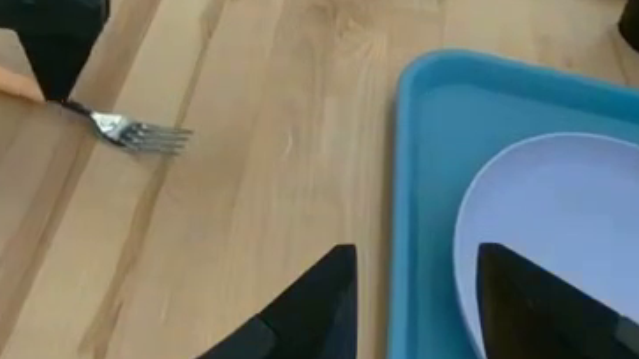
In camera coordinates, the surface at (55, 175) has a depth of 34.5 cm.
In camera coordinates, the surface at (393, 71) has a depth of 44.7 cm.
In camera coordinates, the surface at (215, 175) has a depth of 36.4 cm.
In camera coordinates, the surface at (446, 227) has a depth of 36.7 cm.
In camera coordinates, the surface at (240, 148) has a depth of 37.9 cm.
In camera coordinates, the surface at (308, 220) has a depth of 35.5 cm.
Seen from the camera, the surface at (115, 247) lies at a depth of 32.5 cm.
